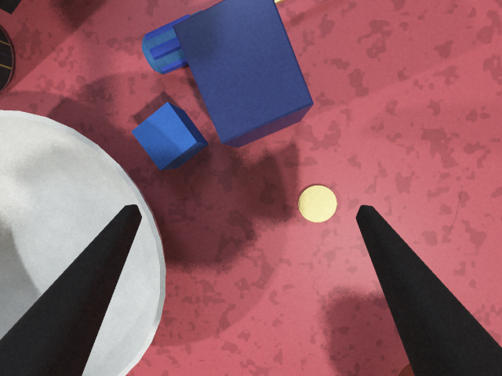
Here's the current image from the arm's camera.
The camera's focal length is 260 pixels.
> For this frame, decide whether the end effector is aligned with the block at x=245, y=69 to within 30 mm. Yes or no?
no
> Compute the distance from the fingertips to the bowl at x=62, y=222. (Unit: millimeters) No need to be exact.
149
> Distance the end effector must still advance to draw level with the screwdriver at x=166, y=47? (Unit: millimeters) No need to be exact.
83
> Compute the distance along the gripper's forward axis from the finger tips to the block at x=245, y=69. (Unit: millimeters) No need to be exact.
40
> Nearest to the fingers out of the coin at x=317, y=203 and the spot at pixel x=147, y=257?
coin at x=317, y=203
